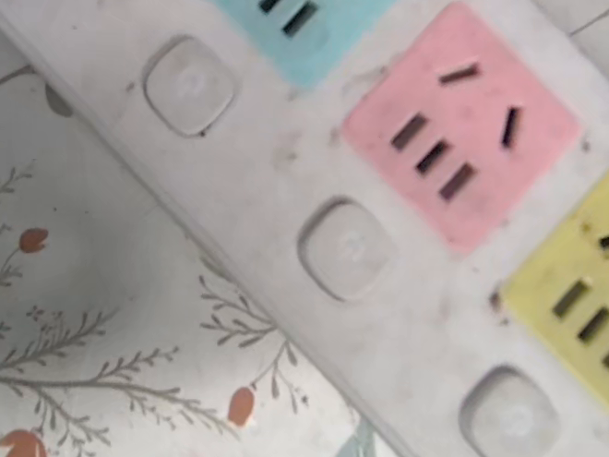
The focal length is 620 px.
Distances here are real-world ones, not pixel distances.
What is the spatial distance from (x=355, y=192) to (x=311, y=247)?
0.044 ft

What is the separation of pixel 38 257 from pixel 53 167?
20 mm

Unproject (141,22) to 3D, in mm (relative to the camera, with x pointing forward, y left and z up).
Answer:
(114, 32, 37)

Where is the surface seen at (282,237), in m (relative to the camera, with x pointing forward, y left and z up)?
(0.122, 0.005, -0.001)

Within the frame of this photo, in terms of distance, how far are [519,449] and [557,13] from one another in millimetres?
96

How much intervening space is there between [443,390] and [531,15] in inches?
2.72

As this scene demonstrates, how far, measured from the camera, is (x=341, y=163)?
0.124 metres

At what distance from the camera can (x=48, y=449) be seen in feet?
0.464

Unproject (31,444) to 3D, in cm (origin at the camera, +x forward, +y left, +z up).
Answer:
(14.0, 6.5, -4.8)

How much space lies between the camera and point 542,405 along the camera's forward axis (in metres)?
0.132

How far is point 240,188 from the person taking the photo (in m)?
0.119

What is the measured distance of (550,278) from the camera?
0.133 metres

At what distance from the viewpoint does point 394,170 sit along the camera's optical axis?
12.6 centimetres

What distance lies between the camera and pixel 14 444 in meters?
0.140

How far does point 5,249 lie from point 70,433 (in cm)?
4.3

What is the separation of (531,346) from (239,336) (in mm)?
60

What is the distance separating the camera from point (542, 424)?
13.1 centimetres

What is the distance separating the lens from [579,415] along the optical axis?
5.29 inches
